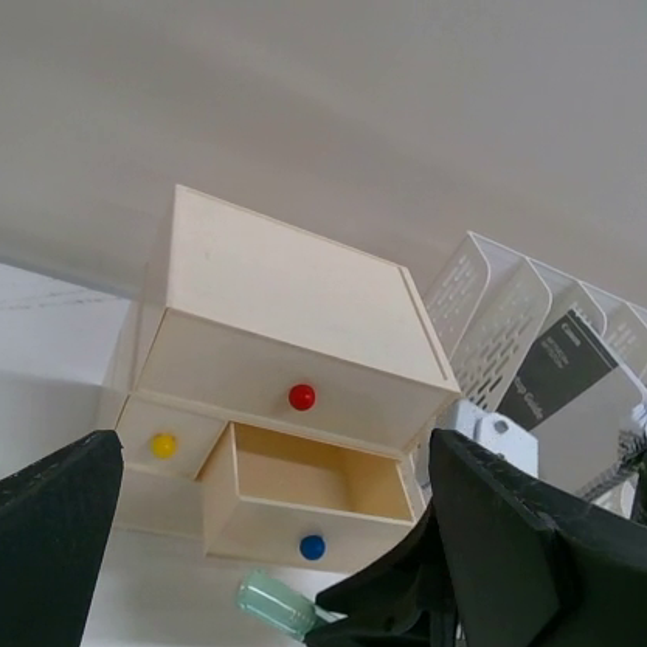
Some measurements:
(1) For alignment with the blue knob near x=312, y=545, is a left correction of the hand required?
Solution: no
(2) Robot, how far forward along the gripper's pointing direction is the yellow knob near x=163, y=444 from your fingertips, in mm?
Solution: ~162 mm
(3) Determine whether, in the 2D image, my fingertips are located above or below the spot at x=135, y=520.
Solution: above
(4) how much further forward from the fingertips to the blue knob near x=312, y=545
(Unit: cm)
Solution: ~10 cm
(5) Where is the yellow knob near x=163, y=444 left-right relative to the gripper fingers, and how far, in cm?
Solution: left: 9 cm
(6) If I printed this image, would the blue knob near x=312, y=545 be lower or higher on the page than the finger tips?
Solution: lower
